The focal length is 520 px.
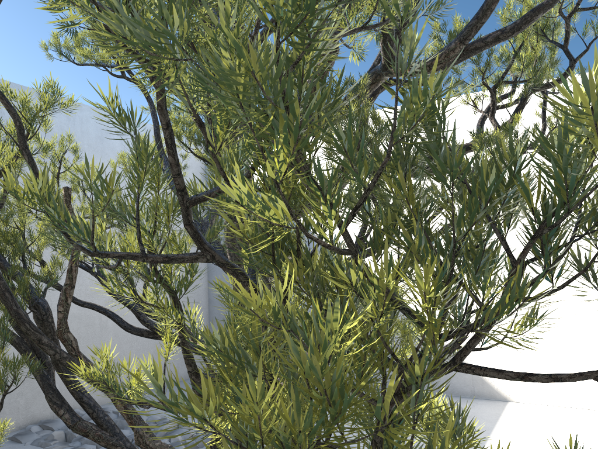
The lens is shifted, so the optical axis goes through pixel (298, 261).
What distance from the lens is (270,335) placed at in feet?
0.89

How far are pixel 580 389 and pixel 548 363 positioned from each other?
305mm

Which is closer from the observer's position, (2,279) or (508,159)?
(508,159)

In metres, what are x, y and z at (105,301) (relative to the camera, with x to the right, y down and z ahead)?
(-1.81, 0.37, 4.83)

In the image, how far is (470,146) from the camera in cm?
171

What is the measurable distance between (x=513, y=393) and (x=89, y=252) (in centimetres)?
470

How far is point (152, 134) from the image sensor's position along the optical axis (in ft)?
17.8

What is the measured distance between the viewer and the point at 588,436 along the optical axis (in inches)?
142

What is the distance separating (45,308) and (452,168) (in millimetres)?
1316

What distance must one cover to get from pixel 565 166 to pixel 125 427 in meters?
4.22

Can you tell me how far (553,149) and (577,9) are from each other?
1.70 meters

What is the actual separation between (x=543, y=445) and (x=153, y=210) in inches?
142

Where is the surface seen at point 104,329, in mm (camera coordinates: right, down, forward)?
(-1816, 628, 4815)

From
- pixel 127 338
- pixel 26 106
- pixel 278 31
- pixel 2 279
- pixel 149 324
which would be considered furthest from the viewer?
pixel 127 338

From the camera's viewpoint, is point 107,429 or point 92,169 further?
point 107,429

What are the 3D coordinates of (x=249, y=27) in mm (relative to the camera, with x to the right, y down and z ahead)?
(-25, -115, 254)

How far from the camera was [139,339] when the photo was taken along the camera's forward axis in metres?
5.19

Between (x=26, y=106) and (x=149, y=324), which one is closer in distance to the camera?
(x=26, y=106)

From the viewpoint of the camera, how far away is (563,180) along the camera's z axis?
286 mm

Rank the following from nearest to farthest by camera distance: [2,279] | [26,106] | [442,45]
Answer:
[2,279] → [26,106] → [442,45]

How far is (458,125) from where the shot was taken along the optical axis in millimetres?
4719

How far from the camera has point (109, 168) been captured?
492cm

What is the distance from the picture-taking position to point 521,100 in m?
1.68
